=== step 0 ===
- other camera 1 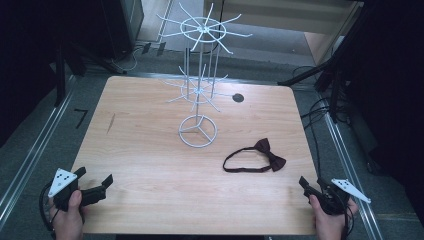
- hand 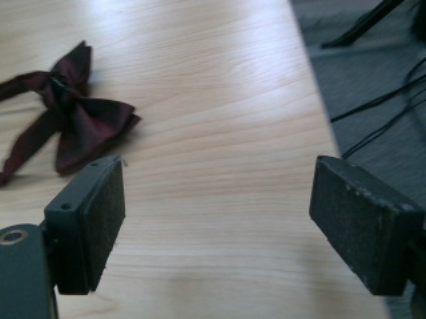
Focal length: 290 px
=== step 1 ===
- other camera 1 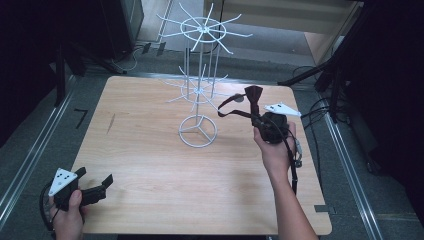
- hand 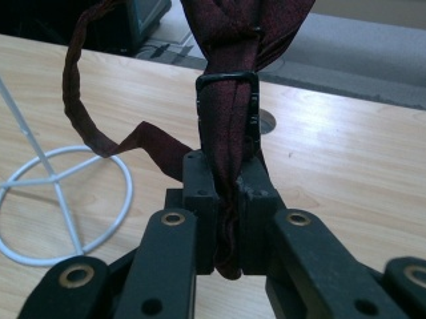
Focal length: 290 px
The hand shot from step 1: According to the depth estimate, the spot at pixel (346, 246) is 26.0 cm from the camera.
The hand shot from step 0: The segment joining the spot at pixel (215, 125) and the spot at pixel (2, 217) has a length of 13.5 cm.
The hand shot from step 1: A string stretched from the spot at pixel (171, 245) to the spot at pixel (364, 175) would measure 29.8 cm.
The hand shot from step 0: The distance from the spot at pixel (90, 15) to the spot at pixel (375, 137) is 91.6 cm.
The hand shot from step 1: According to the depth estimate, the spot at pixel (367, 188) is 30.0 cm from the camera.
